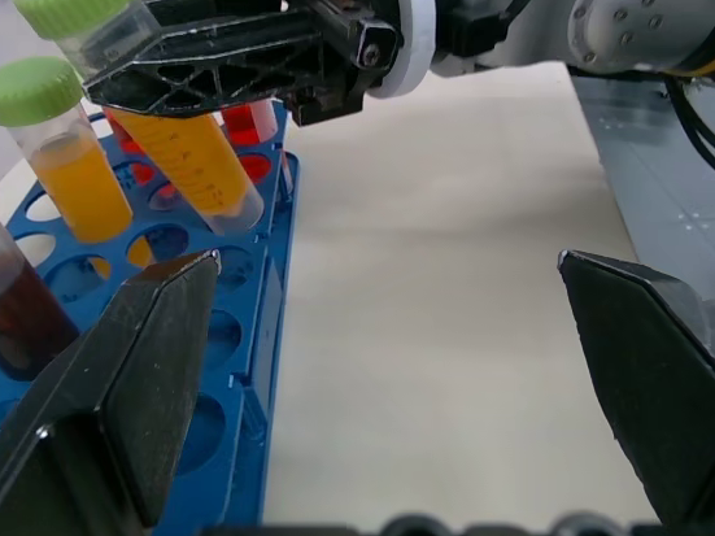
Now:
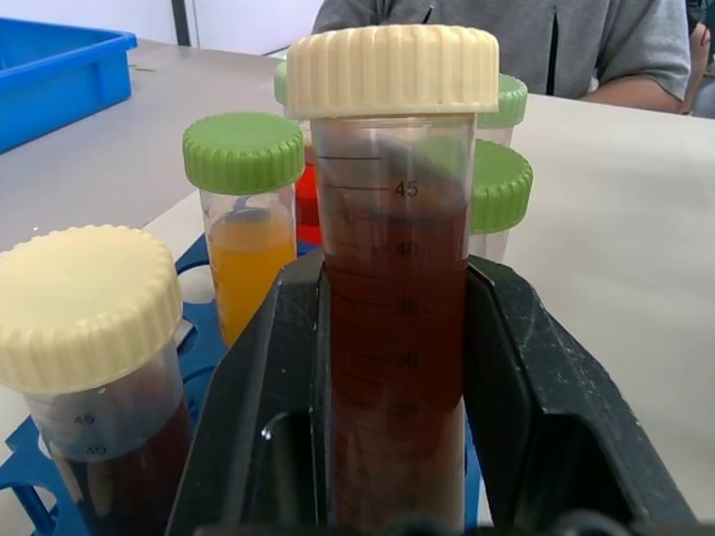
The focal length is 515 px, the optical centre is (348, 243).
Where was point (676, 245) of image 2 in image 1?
[462, 90]
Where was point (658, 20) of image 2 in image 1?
out of view
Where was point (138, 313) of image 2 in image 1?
out of view
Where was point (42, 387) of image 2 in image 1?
out of view
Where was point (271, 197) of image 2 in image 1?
[67, 119]
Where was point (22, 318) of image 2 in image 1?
out of view
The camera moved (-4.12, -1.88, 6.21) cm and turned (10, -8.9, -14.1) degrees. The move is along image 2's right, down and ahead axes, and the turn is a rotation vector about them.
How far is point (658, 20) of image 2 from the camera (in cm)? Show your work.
Match in image 1: out of view, so can't triangulate
Depth ≈ 68.1 cm
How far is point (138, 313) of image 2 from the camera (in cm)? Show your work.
Match in image 1: out of view, so can't triangulate
Depth ≈ 9.1 cm
